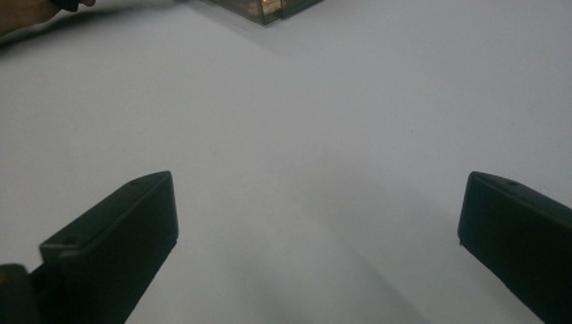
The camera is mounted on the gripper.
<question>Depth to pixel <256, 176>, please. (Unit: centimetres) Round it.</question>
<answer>It's about 17 centimetres away.</answer>
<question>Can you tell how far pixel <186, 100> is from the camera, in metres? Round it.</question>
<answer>About 0.22 metres.</answer>
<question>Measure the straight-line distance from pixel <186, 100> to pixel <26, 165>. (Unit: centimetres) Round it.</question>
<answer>~11 centimetres</answer>
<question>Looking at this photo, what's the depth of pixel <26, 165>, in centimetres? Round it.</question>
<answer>Roughly 20 centimetres from the viewpoint.</answer>
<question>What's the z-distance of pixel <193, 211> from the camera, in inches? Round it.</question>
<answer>6 inches, roughly.</answer>
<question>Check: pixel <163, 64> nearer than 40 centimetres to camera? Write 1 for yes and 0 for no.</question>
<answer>1</answer>
